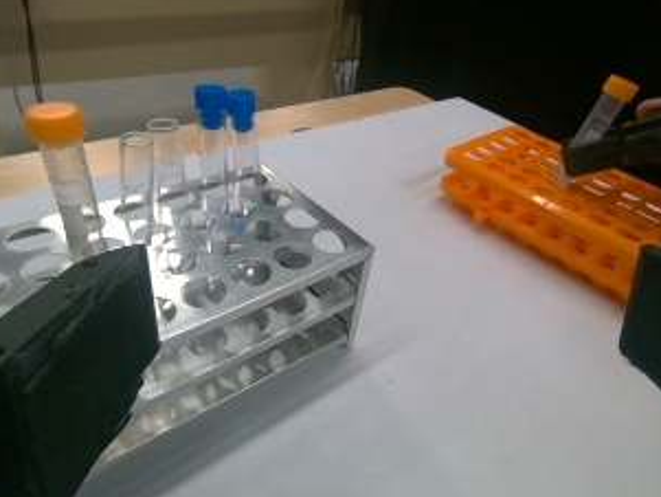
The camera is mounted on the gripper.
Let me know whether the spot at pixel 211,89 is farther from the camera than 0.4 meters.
no

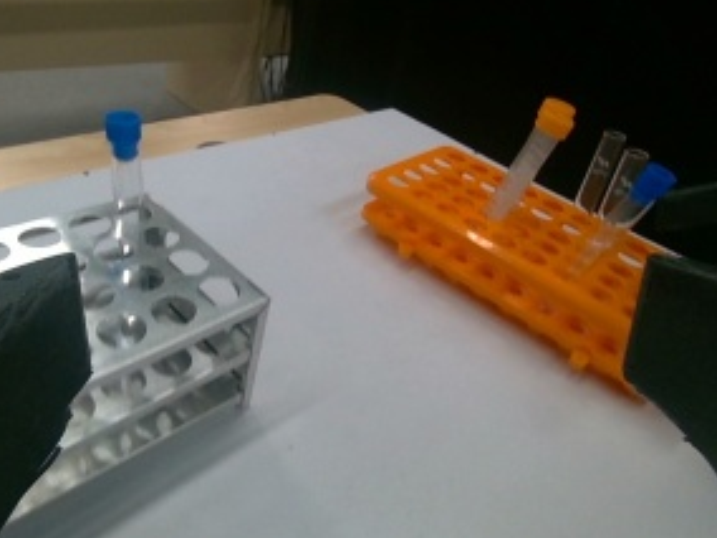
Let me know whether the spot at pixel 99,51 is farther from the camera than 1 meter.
yes

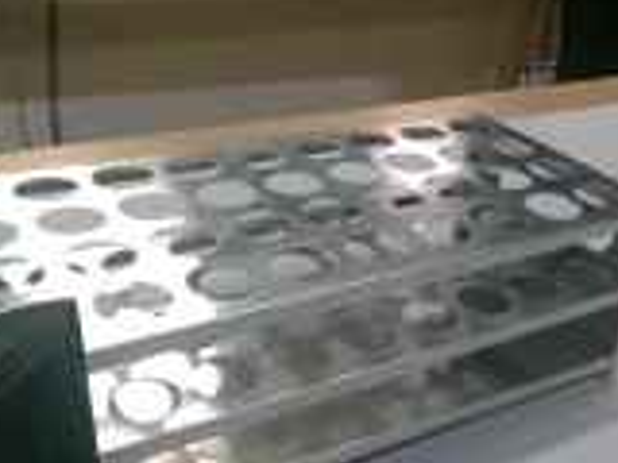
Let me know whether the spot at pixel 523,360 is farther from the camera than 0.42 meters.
no

